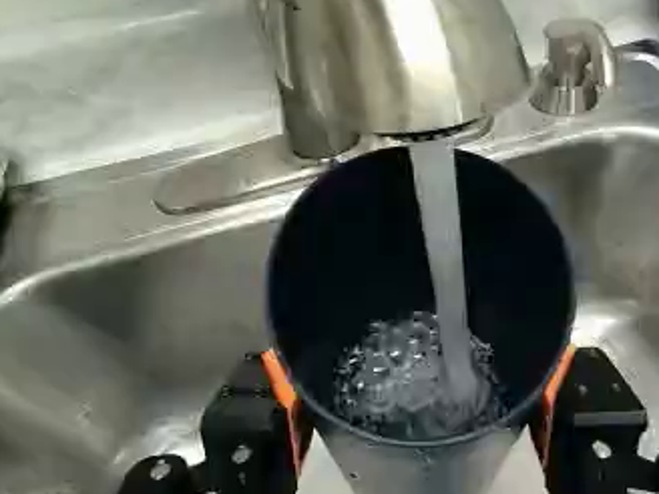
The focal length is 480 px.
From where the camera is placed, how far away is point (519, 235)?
132mm

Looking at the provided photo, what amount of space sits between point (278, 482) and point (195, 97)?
0.348 meters

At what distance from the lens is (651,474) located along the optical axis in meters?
0.108

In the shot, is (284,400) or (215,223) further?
(215,223)

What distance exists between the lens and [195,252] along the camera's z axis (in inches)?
14.32

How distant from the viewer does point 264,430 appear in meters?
0.132

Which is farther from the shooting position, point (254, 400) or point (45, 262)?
point (45, 262)

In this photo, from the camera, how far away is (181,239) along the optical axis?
1.174 ft

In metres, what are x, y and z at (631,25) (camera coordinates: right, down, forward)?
(0.278, -0.206, 0.400)

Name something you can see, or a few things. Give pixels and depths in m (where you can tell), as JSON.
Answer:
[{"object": "cup", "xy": [418, 472]}, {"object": "faucet", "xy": [388, 3], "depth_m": 0.105}]

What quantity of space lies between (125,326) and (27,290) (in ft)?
0.220

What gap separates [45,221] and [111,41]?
5.57 inches

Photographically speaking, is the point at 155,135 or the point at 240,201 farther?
the point at 155,135

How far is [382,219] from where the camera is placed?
15.1cm

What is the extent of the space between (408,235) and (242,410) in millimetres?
71

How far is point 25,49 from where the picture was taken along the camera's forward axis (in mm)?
382

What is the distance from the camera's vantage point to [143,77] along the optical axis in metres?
0.401

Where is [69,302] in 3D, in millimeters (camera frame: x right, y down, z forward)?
(-177, 38, 372)
